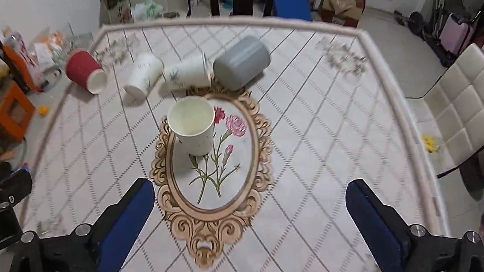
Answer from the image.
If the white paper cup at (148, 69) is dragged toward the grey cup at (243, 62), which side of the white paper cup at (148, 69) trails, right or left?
left
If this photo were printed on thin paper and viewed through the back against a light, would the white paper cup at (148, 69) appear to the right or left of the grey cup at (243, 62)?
right
